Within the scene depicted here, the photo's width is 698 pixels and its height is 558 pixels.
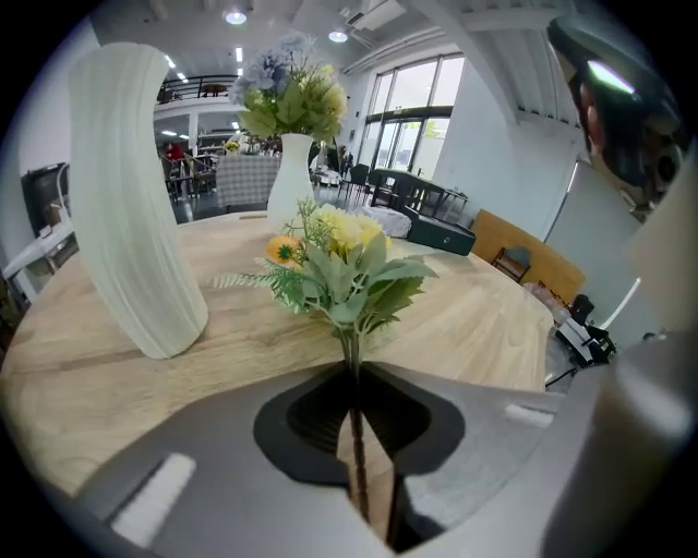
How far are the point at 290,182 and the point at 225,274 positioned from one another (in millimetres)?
194

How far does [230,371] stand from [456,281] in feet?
1.376

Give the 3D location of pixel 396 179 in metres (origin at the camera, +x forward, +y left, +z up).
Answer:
(2.190, -0.680, 1.523)

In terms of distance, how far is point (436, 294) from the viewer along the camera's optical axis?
0.277m

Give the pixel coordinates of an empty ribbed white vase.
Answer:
[131,207]

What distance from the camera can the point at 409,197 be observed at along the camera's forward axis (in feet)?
7.764

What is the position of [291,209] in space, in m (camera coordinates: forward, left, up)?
(0.285, 0.111, 0.133)

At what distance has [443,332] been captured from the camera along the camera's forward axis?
0.667 feet

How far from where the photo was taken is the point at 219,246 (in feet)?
0.856

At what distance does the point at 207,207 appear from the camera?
1830mm

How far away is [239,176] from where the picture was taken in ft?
4.284

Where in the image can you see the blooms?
[344, 229]

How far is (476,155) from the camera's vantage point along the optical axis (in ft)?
6.907

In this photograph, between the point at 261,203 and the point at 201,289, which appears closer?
the point at 201,289

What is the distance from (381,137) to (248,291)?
5823mm

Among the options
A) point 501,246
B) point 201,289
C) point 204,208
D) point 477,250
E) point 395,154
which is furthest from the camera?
point 395,154

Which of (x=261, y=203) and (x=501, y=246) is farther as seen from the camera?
(x=501, y=246)

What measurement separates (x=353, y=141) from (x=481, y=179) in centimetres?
453.0

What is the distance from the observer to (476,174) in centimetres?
223.7

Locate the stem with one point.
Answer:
[351,349]
